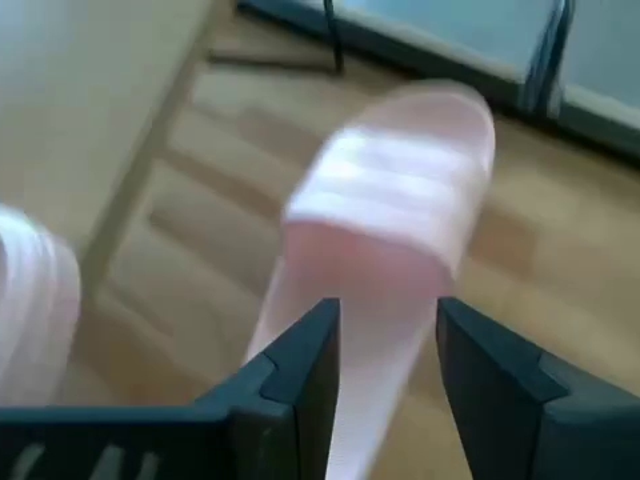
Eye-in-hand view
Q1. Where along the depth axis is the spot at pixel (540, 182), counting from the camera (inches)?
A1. 10.4 inches

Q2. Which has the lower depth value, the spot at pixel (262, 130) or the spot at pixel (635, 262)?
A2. the spot at pixel (635, 262)

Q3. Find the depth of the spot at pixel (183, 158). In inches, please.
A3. 12.4 inches

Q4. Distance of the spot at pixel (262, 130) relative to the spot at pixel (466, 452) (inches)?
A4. 10.6 inches

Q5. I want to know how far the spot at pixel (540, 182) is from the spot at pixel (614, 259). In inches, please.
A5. 2.5 inches

